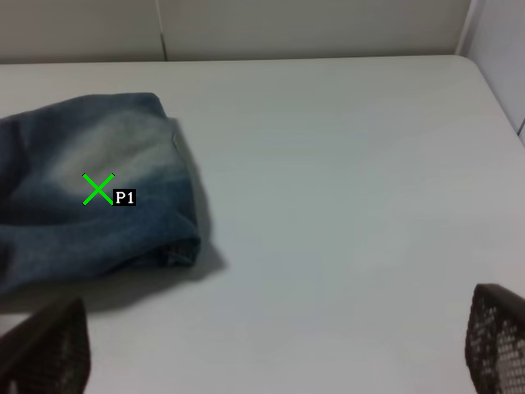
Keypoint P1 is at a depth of forty-six centimetres.
